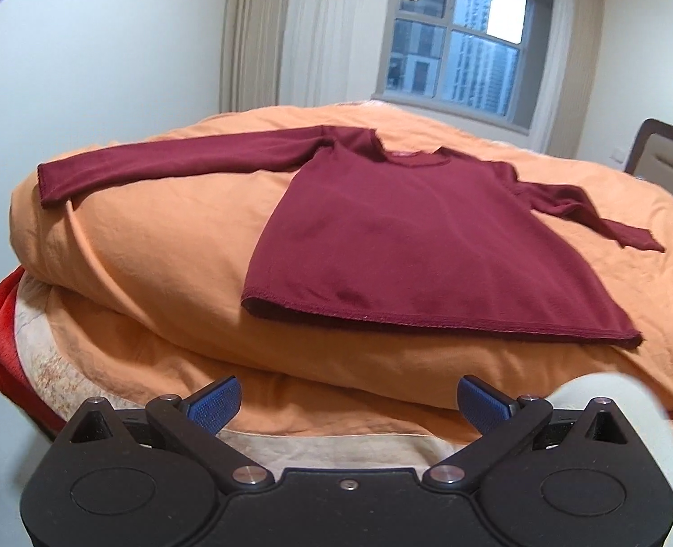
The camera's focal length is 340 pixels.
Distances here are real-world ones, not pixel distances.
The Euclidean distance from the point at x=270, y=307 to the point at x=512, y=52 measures 3.770 m.
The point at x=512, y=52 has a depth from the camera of 2.559 m.
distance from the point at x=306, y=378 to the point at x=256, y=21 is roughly 3.023 m
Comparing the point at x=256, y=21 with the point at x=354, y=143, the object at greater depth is the point at x=256, y=21.
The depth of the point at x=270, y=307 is 0.242 m.
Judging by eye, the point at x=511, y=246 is 0.324 m from the camera.
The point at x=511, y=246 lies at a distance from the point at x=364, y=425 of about 0.236 m.
